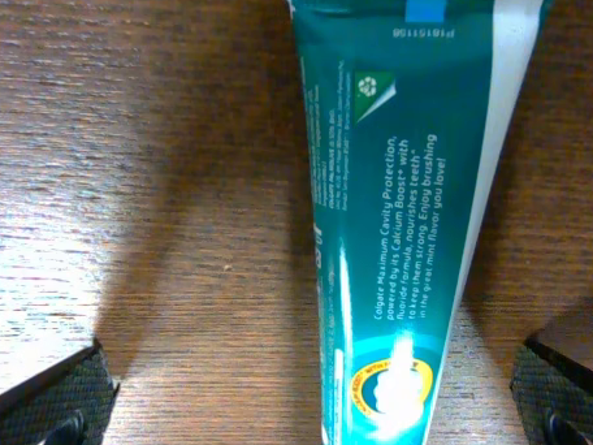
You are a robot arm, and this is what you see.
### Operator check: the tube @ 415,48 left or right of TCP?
Right, judging by the image.

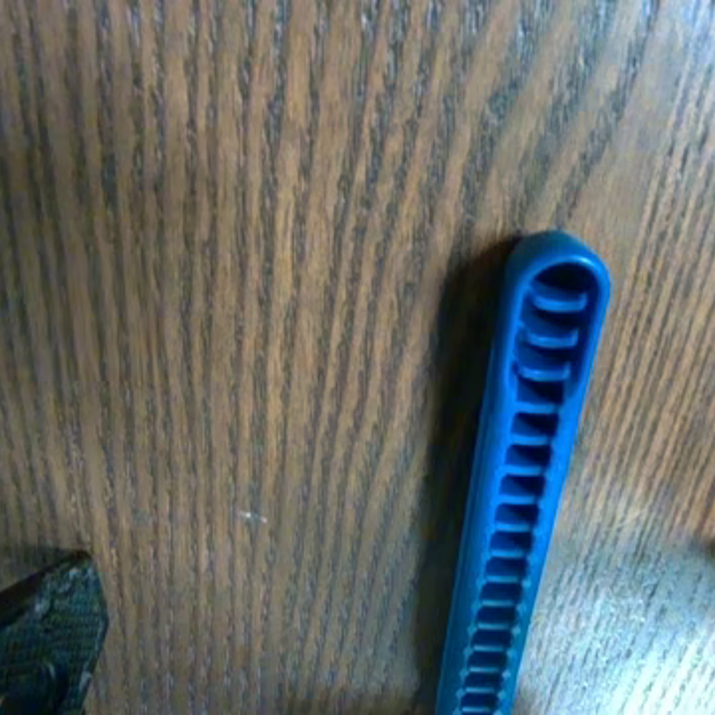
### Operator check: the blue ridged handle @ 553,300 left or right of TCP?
Right, judging by the image.

